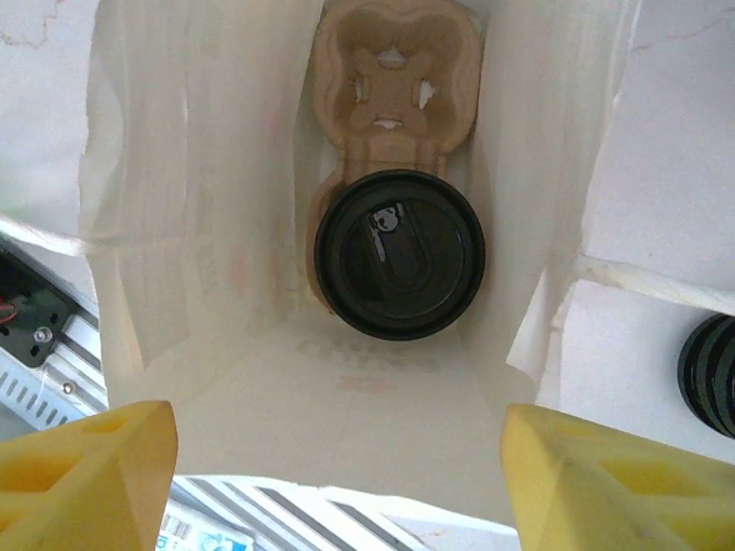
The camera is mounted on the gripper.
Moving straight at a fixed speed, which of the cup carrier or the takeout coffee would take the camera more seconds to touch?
the cup carrier

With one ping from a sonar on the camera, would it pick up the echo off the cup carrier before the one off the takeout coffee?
no

